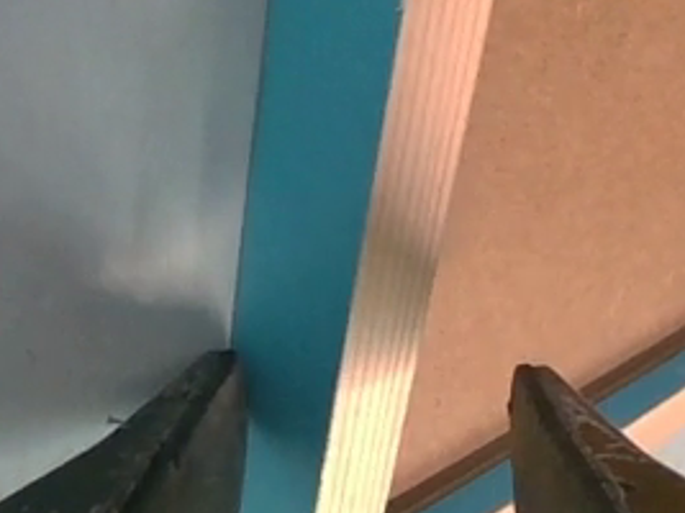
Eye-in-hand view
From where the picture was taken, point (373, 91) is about 12.1 cm away.
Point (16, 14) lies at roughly 10.5 cm from the camera.
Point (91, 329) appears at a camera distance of 13.1 cm.
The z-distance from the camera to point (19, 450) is 13.2 cm.
